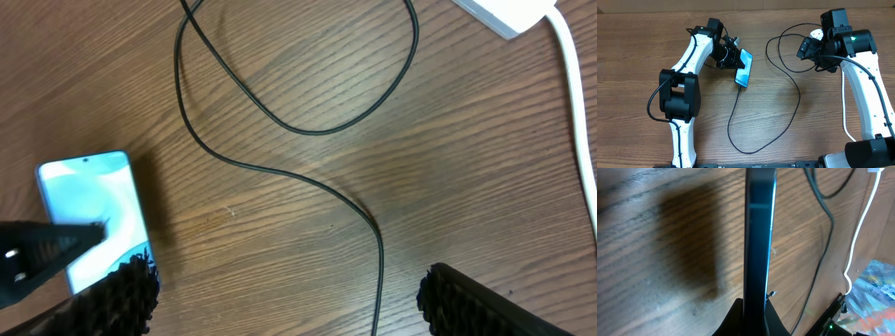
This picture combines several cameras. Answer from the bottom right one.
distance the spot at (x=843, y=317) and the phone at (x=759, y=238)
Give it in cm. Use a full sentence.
Going straight from the spot at (x=843, y=317) to the phone at (x=759, y=238) covers 140.0 cm.
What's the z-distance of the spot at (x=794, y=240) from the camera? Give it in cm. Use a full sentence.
Measured from the camera, the spot at (x=794, y=240) is 23.9 cm away.
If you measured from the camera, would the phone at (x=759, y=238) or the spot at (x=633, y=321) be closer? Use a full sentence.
The phone at (x=759, y=238) and the spot at (x=633, y=321) differ in depth, and the closer of them is the phone at (x=759, y=238).
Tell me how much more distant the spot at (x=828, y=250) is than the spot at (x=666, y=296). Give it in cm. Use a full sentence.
The front-to-back separation from the spot at (x=666, y=296) back to the spot at (x=828, y=250) is 21.1 cm.
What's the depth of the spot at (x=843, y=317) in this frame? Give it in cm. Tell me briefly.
The spot at (x=843, y=317) sits 114.0 cm from the camera.
